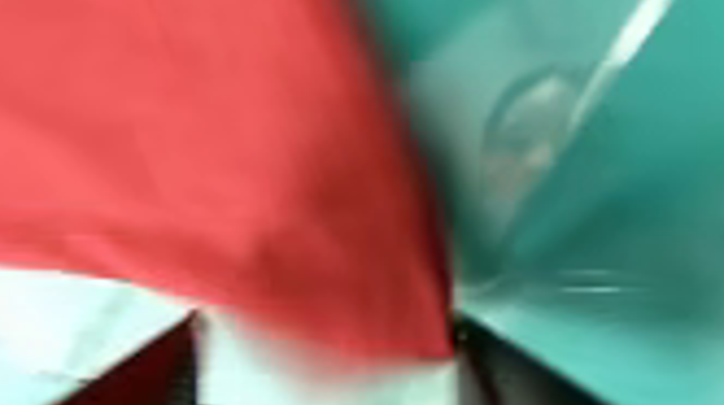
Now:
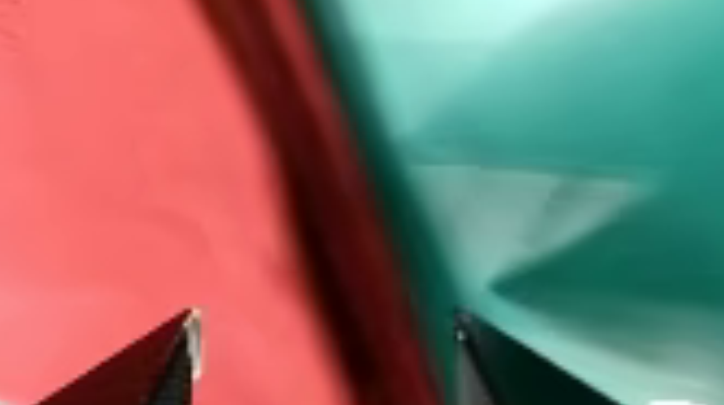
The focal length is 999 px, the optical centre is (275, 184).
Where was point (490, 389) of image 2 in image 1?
on the gripper
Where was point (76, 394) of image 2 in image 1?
on the gripper
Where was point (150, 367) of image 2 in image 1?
on the gripper
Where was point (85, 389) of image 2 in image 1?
on the gripper
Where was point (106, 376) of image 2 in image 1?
on the gripper
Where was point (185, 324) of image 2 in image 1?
on the gripper
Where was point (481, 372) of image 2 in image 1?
on the gripper
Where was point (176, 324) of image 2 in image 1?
on the gripper
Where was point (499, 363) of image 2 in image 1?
on the gripper
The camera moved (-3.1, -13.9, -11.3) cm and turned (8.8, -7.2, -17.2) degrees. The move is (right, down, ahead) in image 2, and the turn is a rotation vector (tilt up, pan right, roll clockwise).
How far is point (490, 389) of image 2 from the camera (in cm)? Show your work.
Match in image 1: it moves with the camera, so can't triangulate
Estimated depth ~ 13.9 cm
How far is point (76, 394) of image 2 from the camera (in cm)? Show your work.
Match in image 1: it moves with the camera, so can't triangulate
Estimated depth ~ 13.1 cm
